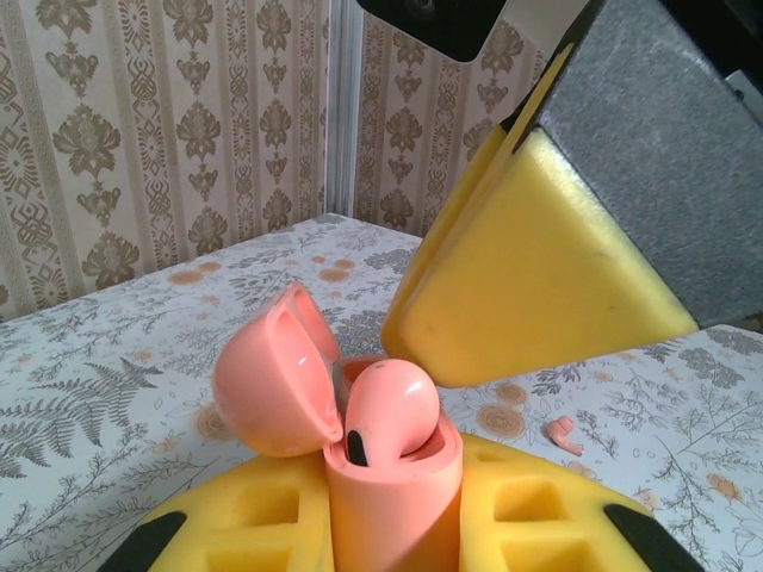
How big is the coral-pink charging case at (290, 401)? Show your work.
True size ~ 2.2 cm
Edge pixels: (250, 322), (315, 450)
Apparent size = sqrt((315 - 250)**2 + (450 - 322)**2) = 144 px
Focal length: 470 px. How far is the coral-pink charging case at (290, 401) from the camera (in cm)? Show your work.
Distance = focal length * true size / apparent size = 470 * 2.2 / 144 = 7.2 cm
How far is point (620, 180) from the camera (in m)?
0.062
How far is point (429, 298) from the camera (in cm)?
7.3
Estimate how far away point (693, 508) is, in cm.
31.6
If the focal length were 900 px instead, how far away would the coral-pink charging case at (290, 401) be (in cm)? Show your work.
Distance = focal length * true size / apparent size = 900 * 2.2 / 144 = 13.8 cm
